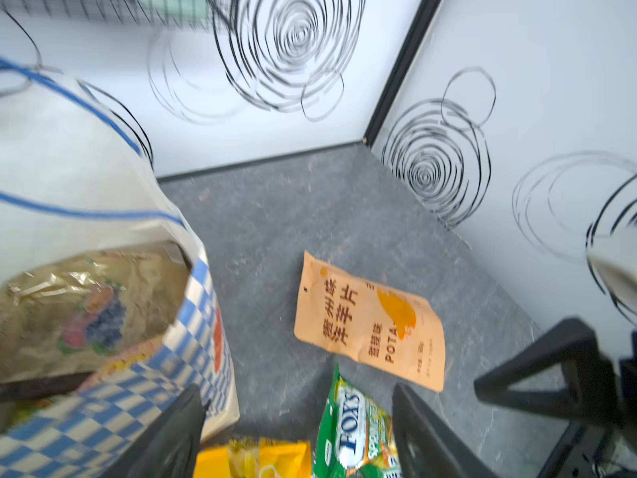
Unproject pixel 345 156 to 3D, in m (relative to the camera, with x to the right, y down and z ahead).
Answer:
(0.072, -0.214, 0.752)

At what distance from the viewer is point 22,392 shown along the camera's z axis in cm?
23.8

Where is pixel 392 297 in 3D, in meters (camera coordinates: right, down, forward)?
(0.122, 0.093, 0.457)

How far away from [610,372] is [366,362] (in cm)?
26.6

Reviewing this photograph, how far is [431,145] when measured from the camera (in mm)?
725

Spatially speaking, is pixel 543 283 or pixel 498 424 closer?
pixel 498 424

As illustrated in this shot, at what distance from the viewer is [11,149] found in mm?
227

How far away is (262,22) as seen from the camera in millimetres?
477

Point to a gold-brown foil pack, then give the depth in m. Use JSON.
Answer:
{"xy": [77, 310], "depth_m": 0.286}

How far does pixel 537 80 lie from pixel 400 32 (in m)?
0.305

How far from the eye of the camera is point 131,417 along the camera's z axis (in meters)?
0.142

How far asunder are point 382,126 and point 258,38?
1.496 feet

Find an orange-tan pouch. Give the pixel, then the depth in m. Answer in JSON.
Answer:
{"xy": [370, 323], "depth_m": 0.435}

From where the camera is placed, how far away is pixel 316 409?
1.201 feet

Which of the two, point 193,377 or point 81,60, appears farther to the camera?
point 81,60

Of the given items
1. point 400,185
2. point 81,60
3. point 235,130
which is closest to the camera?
point 81,60

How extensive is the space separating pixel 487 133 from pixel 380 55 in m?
0.302

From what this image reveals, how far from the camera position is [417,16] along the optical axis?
0.642 m

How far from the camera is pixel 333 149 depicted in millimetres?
755
